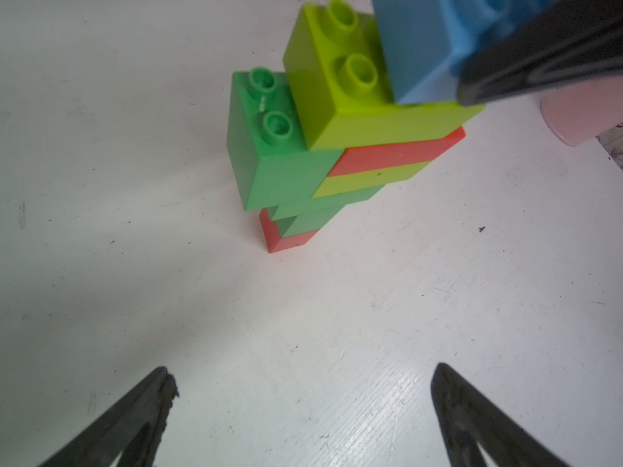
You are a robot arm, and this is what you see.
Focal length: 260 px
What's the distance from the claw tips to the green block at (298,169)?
7.0 cm

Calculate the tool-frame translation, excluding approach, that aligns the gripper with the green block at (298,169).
0.2 cm to the left and 6.4 cm up

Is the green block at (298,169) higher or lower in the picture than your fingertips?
higher

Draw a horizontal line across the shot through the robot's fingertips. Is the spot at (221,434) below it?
yes

